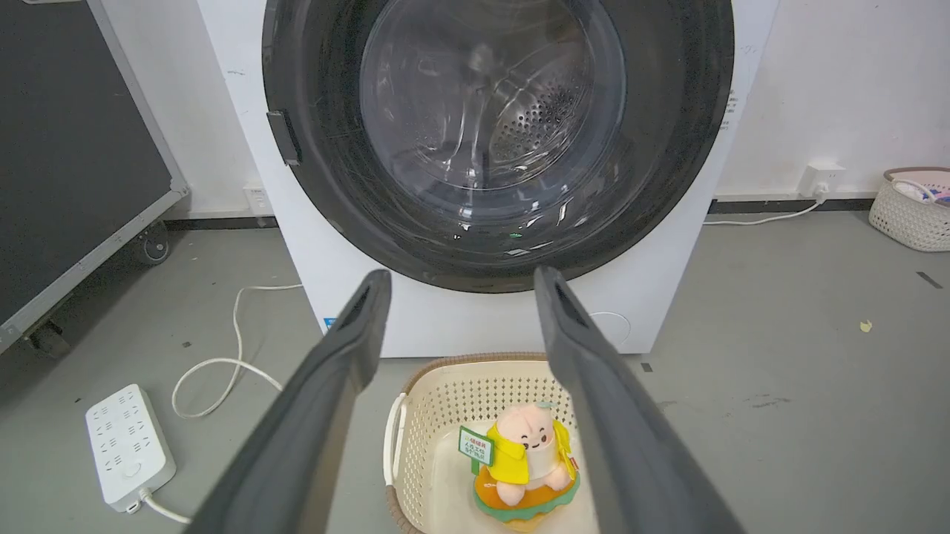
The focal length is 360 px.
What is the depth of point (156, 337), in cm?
82.3
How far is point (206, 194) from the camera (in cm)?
113.1
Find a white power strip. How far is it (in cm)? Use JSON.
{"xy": [130, 447], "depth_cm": 57.9}
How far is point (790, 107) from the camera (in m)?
0.913
